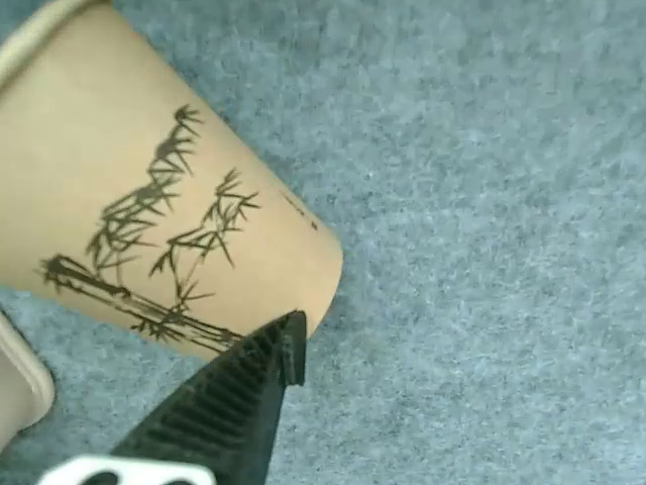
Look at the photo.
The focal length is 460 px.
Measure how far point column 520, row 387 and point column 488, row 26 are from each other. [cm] 13.7 cm
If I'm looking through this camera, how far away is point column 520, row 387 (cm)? 18.7 cm
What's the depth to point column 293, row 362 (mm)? 115 mm
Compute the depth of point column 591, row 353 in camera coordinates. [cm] 18.1 cm
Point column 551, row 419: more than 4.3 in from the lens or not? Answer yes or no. yes
